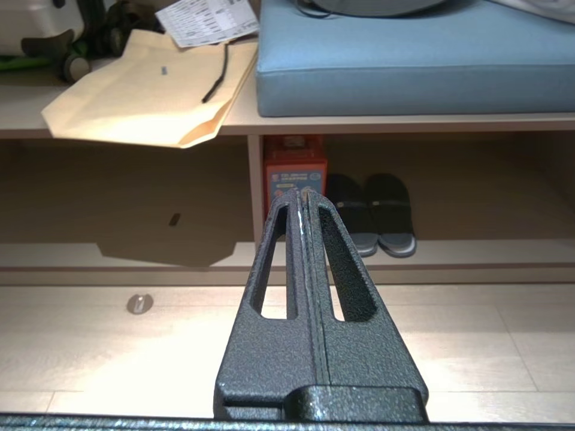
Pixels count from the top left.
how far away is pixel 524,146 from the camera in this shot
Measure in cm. 119.4
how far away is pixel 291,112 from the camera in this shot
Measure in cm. 64.2
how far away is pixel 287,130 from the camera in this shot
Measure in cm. 64.7
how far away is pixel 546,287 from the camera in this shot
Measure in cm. 92.6
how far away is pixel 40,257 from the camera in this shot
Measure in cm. 87.7
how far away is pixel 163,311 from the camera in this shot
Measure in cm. 85.9
